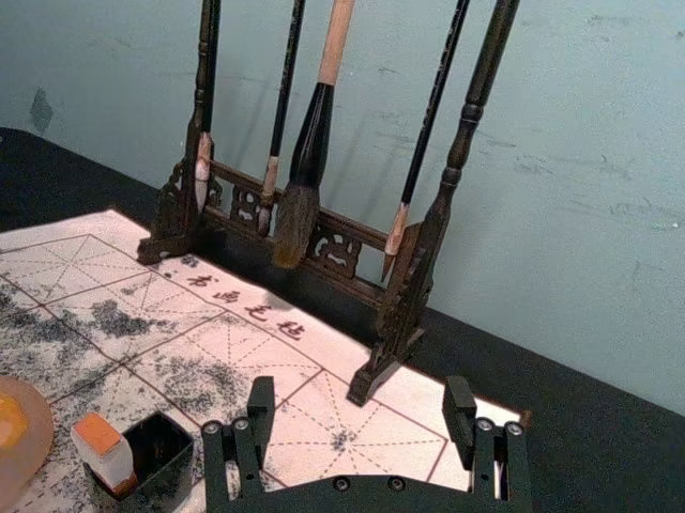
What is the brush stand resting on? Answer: A calligraphy mat with a grid
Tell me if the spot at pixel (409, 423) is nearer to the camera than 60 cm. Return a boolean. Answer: true
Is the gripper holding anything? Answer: No, nothing
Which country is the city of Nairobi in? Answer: Nairobi is in Kenya.
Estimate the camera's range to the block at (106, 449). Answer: Its depth is about 14.9 cm.
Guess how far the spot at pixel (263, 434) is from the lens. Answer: 14.1 cm.
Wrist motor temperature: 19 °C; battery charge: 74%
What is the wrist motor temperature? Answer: 19 °C
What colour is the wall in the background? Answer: The wall is a pale blue-green.
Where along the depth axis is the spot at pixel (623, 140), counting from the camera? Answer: Roughly 33.4 cm from the viewpoint.
